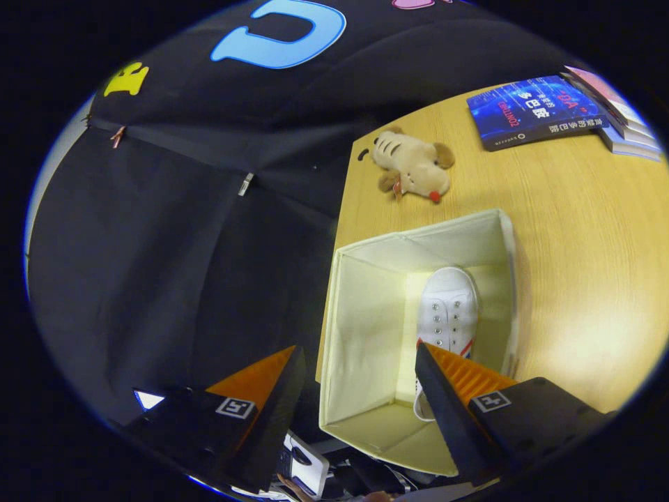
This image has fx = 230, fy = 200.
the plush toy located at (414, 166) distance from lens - 369 mm
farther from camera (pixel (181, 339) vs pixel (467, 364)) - pixel (181, 339)
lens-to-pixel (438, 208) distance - 376 mm
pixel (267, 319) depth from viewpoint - 905 mm
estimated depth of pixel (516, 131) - 227 mm
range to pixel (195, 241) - 796 mm
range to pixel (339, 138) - 769 mm
